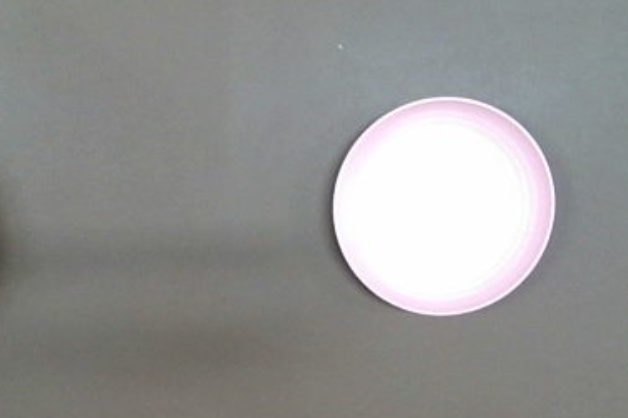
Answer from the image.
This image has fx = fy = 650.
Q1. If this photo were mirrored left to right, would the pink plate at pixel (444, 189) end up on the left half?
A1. Yes

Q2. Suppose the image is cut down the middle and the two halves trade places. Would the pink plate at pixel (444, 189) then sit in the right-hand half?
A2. No

